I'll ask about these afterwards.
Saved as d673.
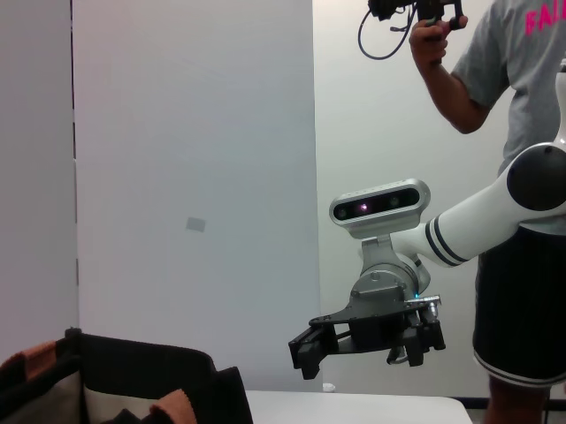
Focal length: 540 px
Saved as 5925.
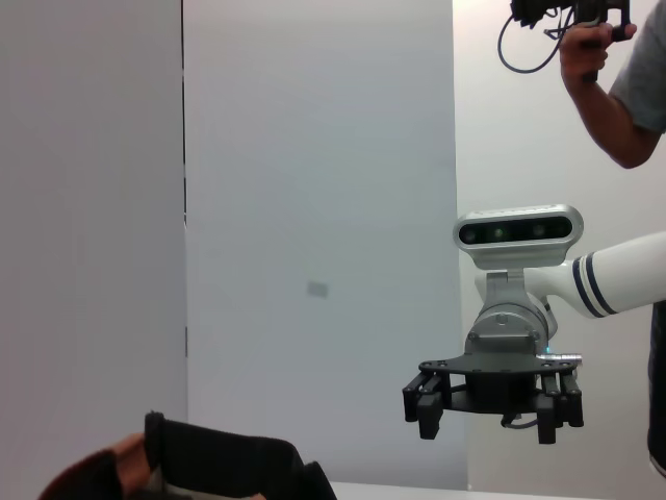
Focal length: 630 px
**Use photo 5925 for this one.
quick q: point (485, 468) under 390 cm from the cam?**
Yes.

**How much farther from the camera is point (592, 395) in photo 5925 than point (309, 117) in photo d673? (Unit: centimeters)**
110.2 cm.

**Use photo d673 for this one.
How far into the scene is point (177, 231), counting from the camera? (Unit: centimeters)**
Roughly 81.4 cm.

